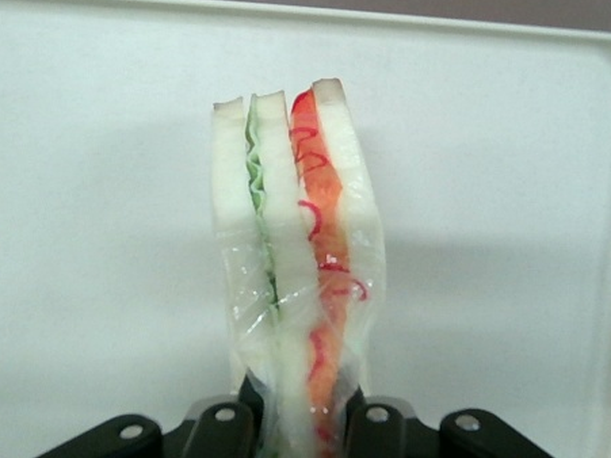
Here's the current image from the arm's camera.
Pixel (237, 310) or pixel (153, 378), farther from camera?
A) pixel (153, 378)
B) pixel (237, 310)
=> A)
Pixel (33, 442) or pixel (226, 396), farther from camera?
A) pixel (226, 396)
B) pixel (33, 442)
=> B)
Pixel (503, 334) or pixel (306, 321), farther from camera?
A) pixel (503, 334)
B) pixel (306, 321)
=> A)
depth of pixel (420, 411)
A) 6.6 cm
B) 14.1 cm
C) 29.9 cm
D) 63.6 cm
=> C)
